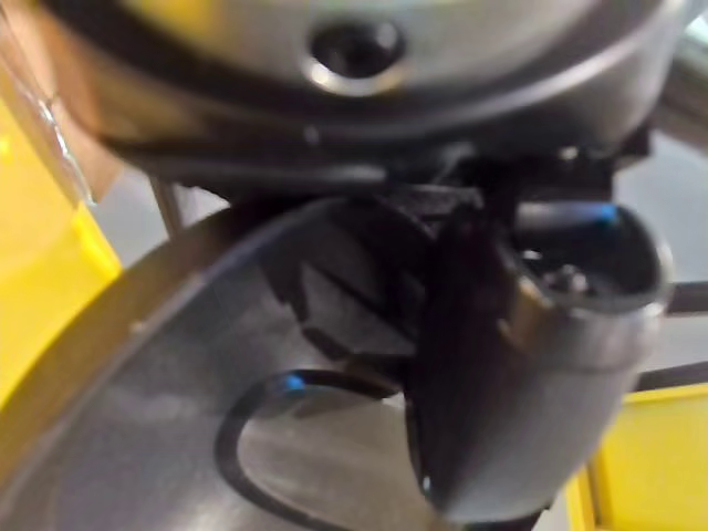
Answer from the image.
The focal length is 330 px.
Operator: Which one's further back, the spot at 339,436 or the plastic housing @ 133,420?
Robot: the spot at 339,436
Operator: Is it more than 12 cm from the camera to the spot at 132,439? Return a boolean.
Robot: false
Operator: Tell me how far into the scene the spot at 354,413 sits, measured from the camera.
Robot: 9.9 cm
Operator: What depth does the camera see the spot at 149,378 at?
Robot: 6.7 cm
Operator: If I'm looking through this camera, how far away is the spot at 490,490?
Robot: 6.6 cm
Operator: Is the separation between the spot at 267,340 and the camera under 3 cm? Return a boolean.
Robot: false
